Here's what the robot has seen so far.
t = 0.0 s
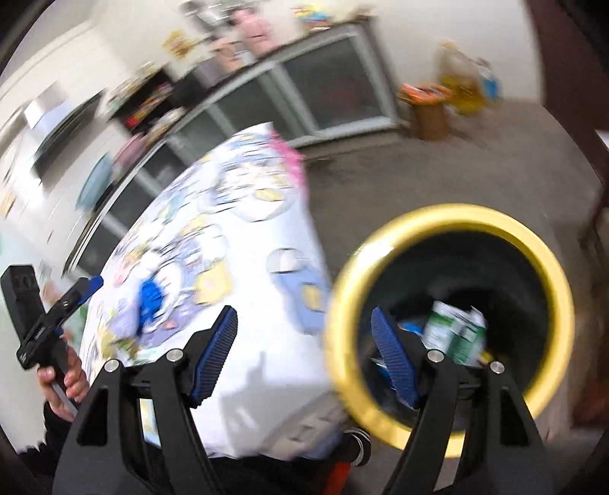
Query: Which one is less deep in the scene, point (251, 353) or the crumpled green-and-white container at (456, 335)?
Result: The closer one is point (251, 353).
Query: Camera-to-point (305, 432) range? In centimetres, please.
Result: 15.4 centimetres from the camera.
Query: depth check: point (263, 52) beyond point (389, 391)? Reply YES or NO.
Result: YES.
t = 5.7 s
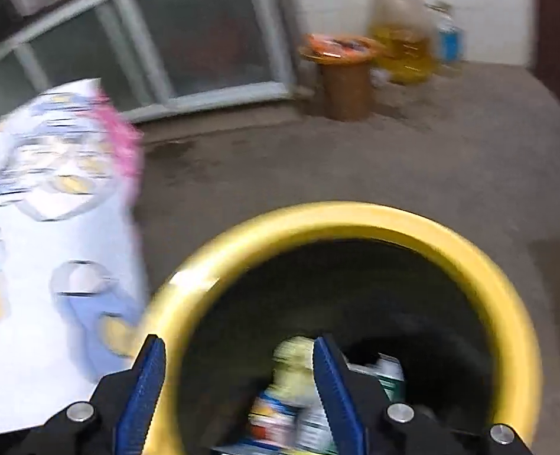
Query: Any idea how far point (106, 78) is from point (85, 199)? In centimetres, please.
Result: Around 115.7 centimetres.
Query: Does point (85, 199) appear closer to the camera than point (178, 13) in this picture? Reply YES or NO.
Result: YES.
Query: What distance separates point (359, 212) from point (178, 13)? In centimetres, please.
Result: Looks like 113.4 centimetres.
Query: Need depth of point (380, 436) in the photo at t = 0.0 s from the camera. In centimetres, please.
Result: 14.6 centimetres, roughly.
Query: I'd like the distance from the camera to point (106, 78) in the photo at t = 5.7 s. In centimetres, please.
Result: Roughly 126.4 centimetres.
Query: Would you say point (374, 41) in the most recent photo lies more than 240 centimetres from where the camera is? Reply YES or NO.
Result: NO.
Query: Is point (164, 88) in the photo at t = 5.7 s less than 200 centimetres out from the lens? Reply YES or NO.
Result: YES.
